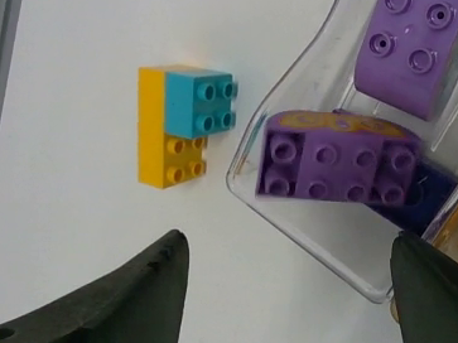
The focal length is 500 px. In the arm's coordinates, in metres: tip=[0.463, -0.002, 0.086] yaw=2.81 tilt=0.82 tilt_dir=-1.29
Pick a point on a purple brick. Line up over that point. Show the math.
Purple brick: at (319, 155)
Where the gripper would land: (360, 204)
Offset right in the picture ~ -0.013 m
Offset up in the picture ~ 0.019 m
Picture right, in the arm's axes = (cos(yaw), sin(yaw)) = (cos(2.81), sin(2.81)) = (-0.946, 0.326)
Picture up, in the arm's axes = (-sin(yaw), cos(yaw)) = (-0.326, -0.946)
Move = offset right * picture right + offset up * picture up = -0.013 * (-0.946, 0.326) + 0.019 * (-0.326, -0.946) = (0.006, -0.022) m
New position = tip + move = (0.463, -0.002) + (0.006, -0.022) = (0.469, -0.024) m
Length of the move = sqrt(0.006**2 + (-0.022)**2) = 0.023 m
Lined up before moving (within 0.02 m)? 0.023 >= 0.02, so no
